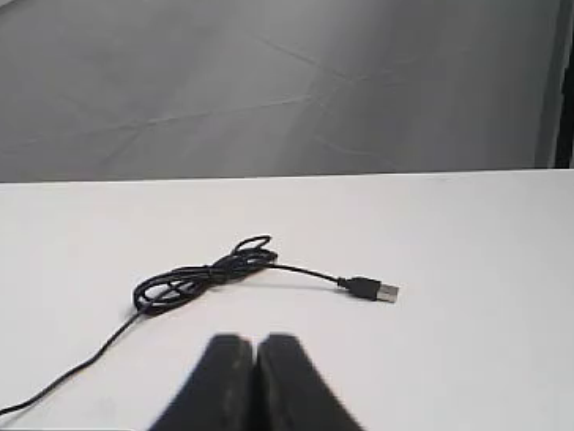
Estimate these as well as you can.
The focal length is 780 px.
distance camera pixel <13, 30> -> 41.7 in.
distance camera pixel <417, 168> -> 46.2 in.
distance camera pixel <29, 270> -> 22.0 in.
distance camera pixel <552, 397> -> 16.9 in.
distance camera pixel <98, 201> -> 26.1 in.
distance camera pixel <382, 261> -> 22.1 in.
